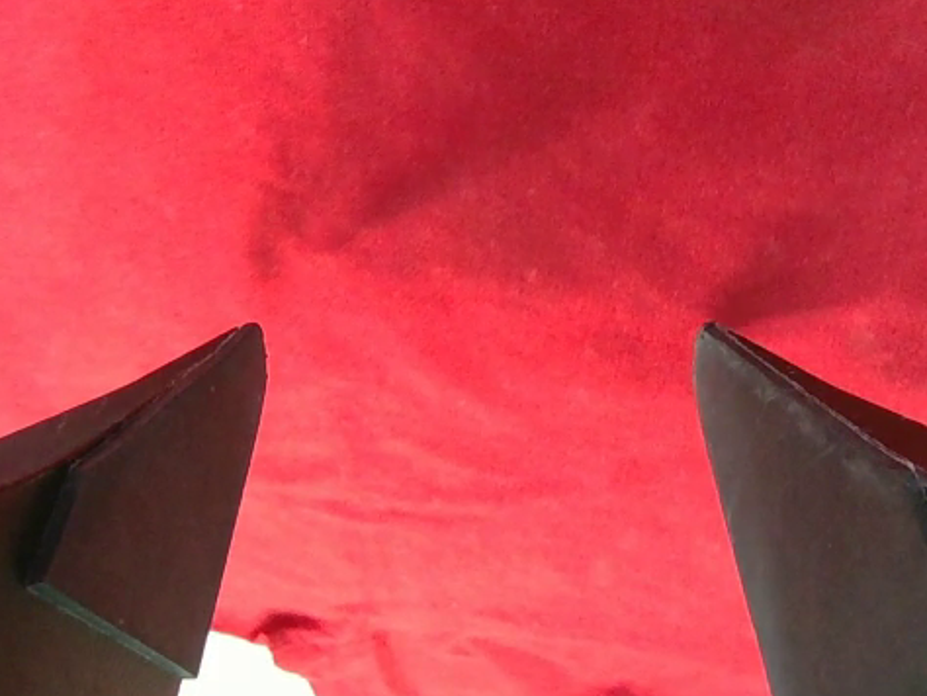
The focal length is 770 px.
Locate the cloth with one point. (489, 65)
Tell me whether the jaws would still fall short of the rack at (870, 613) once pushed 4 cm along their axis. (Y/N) There isn't a rack in this view.
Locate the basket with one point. I'd need a view that shows the basket, and this one doesn't.
